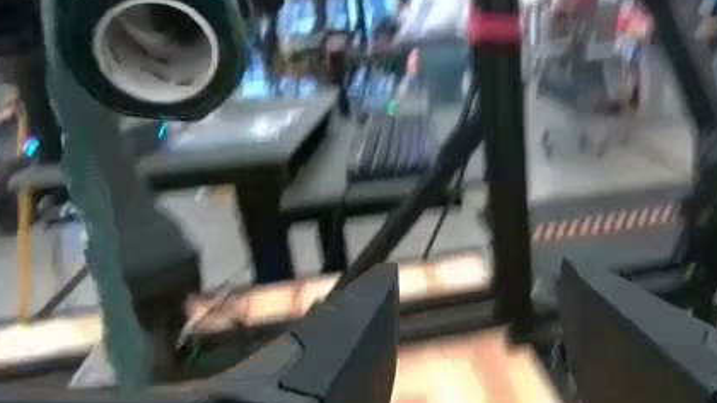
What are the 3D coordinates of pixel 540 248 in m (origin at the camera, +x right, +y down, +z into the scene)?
(0.887, 0.229, 2.607)

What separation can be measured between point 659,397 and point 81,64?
0.158 m

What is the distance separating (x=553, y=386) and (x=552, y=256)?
6.939 feet

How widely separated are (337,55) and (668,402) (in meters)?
3.443

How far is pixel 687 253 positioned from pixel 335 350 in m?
0.666

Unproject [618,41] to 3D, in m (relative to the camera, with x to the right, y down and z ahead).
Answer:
(2.056, -1.265, 4.113)

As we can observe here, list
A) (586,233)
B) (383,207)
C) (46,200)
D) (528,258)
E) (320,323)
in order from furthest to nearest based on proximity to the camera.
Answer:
1. (586,233)
2. (46,200)
3. (383,207)
4. (528,258)
5. (320,323)

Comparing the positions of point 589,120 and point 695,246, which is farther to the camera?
point 589,120

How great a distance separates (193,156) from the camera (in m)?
0.952

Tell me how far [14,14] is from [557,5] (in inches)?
196.59

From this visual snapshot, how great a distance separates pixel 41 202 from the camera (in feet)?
3.407

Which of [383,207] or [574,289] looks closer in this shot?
[574,289]

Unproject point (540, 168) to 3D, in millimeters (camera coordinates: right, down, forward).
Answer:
(1309, -239, 3841)

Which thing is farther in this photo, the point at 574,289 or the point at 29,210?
the point at 29,210

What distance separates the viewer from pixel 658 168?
3.430m

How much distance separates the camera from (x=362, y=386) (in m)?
0.074

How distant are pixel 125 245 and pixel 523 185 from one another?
0.377 metres

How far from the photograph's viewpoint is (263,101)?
1.433 metres

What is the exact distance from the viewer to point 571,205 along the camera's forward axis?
3.047m

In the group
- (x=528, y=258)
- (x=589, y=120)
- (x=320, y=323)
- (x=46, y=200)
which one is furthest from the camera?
(x=589, y=120)

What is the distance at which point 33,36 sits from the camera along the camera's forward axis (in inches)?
9.03

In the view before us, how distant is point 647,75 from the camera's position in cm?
427.3

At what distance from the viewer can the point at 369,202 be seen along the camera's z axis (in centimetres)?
92.5
